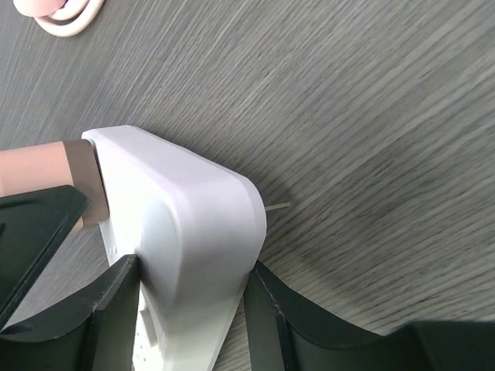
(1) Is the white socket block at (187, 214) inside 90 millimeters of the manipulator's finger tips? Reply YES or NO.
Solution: YES
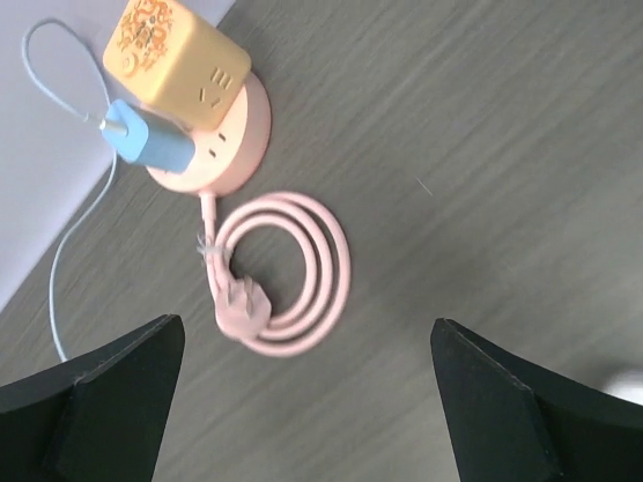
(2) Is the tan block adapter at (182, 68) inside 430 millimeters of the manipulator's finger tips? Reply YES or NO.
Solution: YES
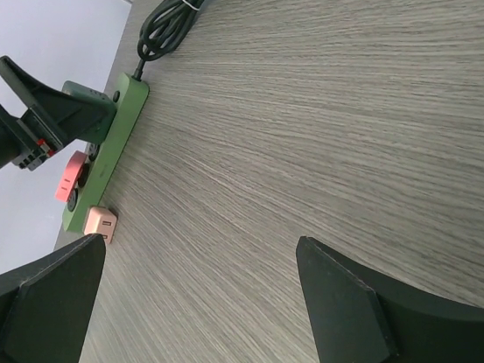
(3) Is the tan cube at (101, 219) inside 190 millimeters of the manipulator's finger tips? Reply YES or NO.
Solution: NO
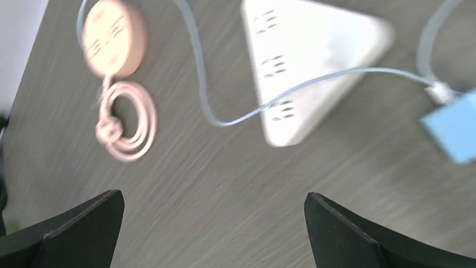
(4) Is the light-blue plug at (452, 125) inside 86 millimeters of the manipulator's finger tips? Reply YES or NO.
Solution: NO
